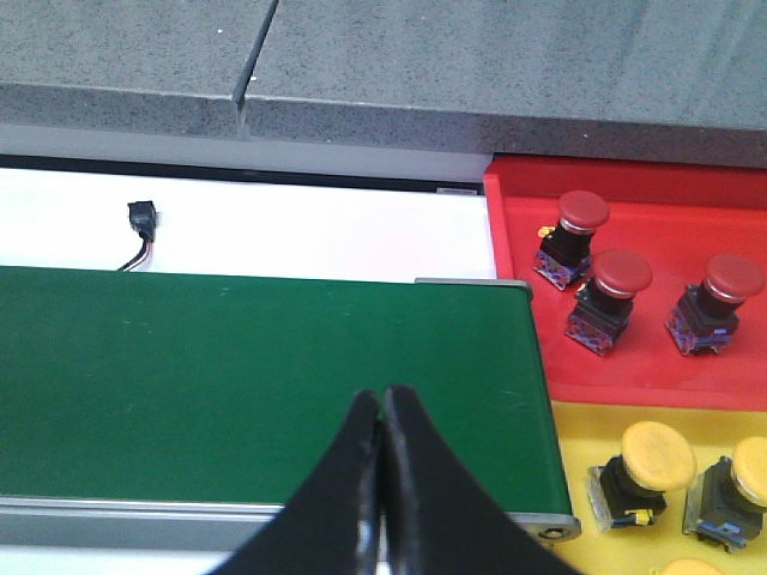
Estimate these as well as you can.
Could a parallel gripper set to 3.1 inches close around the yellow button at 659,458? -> Yes.
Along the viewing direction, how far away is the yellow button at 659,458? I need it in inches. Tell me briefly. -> Maybe 12.0 inches.
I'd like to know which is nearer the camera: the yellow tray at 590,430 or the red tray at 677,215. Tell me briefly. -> The yellow tray is the nearer one.
